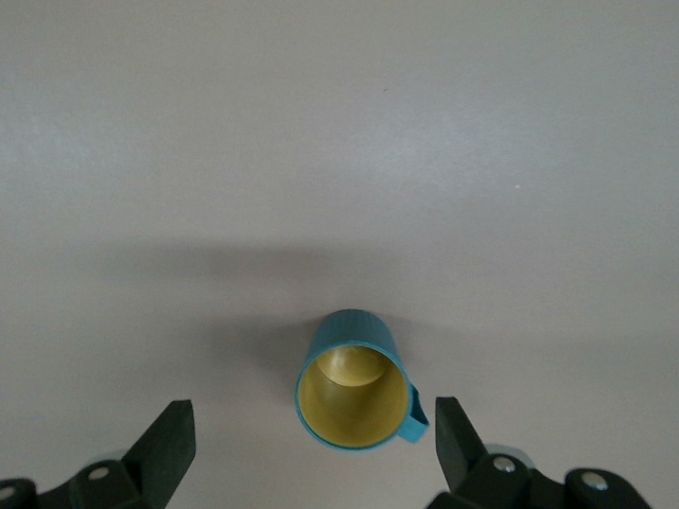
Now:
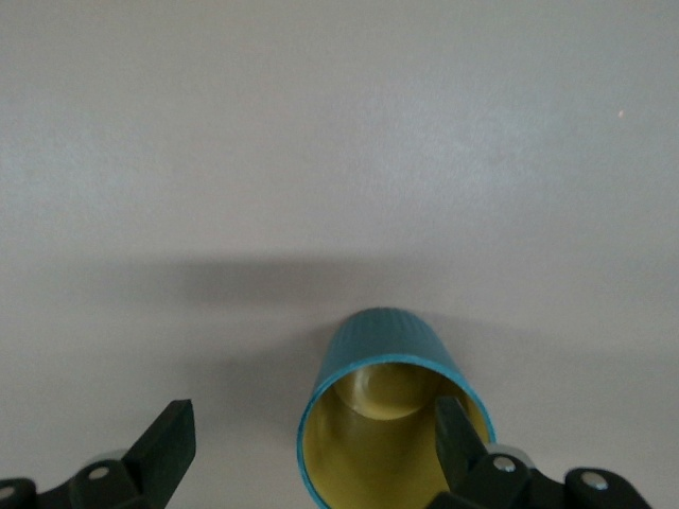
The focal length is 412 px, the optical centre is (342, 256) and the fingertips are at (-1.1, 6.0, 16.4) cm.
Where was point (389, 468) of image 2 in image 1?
[351, 414]
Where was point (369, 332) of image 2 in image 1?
[343, 325]
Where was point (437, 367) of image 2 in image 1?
[387, 353]
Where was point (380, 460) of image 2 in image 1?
[345, 409]
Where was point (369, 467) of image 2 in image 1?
[338, 412]
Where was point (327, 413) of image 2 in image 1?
[311, 377]
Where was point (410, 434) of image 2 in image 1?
[367, 396]
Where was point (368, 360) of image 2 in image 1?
[341, 344]
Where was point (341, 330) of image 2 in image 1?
[323, 322]
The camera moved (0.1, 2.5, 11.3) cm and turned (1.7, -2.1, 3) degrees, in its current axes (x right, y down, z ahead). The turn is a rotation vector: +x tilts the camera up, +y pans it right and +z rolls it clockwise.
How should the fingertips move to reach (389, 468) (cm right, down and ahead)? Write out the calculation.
In image 1: (351, 414)
Lens distortion: small
Without the rotation = (351, 414) rotated by (-1.7, 2.1, -3) degrees = (375, 427)
Disparity in y = 427 - 468 = -41 px
Pixels from centre = 427 - 256 = 171 px
Depth = (focal length · move down - pixels from centre · move ahead) / disparity = (412 · 2.5 - 171 · 11.3) / (-41) = (1030 - 1932.3) / (-41) = -902.3 / (-41) = 22.0 cm
Right of the camera = (x - centre x) · depth / focal length = (389 - 342) · 22.0 / 412 = 2.5 cm
Down from the camera = (y - centre y) · depth / focal length = (468 - 256) · 22.0 / 412 = 11.3 cm
Offset = (right, down, depth) - fingertips = (2.5, 11.3, 22.0) - (-1.1, 6.0, 16.4) = (3.6, 5.3, 5.6) cm
Between the fingers? no
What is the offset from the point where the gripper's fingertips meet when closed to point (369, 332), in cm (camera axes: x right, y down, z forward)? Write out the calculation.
In image 1: (343, 325)
Lens distortion: small
Without the rotation = (343, 325) rotated by (-1.7, 2.1, -3) degrees = (362, 337)
Disparity in x = 362 - 369 = -7 px, too small to triangulate
Depth by eye ≈ 20.6 cm
Right of the camera = (x - centre x) · depth / focal length = (369 - 342) · 20.6 / 412 = 1.4 cm
Down from the camera = (y - centre y) · depth / focal length = (332 - 256) · 20.6 / 412 = 3.8 cm
Offset = (right, down, depth) - fingertips = (1.4, 3.8, 20.6) - (-1.1, 6.0, 16.4) = (2.5, -2.2, 4.2) cm
Between the fingers? no
